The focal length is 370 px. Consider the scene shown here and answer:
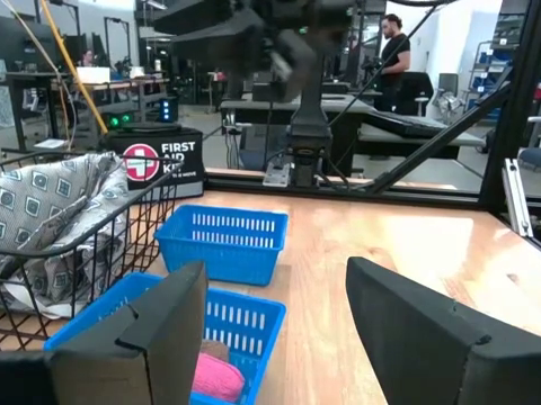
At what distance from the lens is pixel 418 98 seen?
10.997ft

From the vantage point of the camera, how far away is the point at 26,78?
9.961 feet

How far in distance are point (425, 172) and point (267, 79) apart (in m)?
0.671

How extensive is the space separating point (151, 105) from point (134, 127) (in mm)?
3721

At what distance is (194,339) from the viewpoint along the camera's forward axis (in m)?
0.087

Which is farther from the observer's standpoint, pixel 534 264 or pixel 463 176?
pixel 463 176

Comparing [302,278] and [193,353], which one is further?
[302,278]

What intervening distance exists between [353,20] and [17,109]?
3.669 meters

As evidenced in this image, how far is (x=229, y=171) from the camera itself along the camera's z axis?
0.820 m

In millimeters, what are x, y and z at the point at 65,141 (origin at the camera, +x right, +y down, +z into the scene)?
(-1994, -598, 3401)

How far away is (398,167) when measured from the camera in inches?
28.29

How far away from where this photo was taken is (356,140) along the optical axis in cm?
109.0

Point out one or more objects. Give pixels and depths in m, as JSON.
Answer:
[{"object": "grey-blue patterned cloth", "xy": [2, 219], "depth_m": 0.328}]

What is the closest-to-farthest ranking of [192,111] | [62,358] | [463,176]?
1. [62,358]
2. [463,176]
3. [192,111]

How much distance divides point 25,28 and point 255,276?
374.8 cm

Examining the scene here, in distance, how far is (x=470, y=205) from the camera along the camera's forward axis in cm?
72.5

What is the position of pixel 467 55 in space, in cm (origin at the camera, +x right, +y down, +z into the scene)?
(201.9, -151.8, 391.7)

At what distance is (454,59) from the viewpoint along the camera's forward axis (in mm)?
3927
